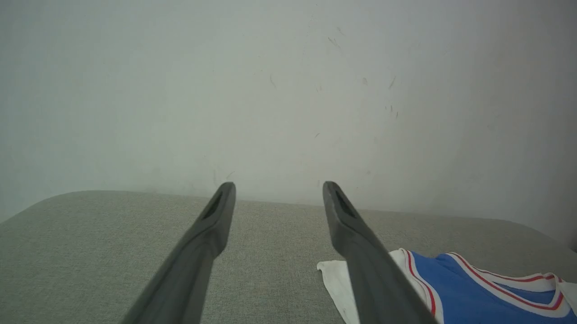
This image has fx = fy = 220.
How far away from the viewer does the plain pale wall at pixel 271,90 sit? Write numbers in words.
Answer:
forty-nine centimetres
How far is the spot at 533,114 from me, looking through this camera? Write numbers in words.
Answer:
fifty-five centimetres
Can you estimate how far the plain pale wall at pixel 271,90 is from the spot at 98,50? Write numbers in words.
Answer:
thirty-six centimetres
Give me the range from the camera to the spot at 362,106. Write numbers in words.
Answer:
fifty-one centimetres
Along the viewing direction, how far away is the spot at 206,254? Write numbers in words.
Answer:
seven centimetres
Taking depth into account, what's the distance between the spot at 339,13 and the spot at 385,275? Write numbers in words.
Answer:
fifty-one centimetres
Which is further off, the spot at 274,45 or the spot at 385,275?
Answer:
the spot at 274,45
what is distance between the spot at 206,254 and the spot at 362,106
Write numbers in words.
Answer:
fifty centimetres
